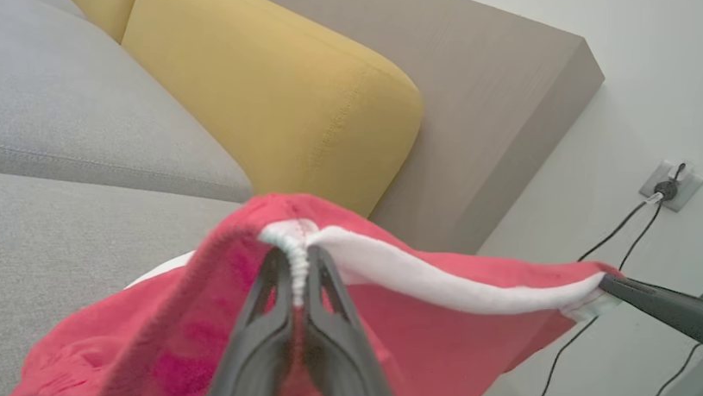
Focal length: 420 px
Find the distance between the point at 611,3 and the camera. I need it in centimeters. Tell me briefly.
Estimated at 116.1 cm.
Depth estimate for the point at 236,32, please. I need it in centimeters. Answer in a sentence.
I'd say 107.4 cm.
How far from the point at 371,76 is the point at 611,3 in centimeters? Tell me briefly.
approx 71.7 cm
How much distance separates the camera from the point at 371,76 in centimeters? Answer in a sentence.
Its depth is about 87.7 cm.
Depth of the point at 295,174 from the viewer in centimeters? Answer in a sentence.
The depth is 89.2 cm.
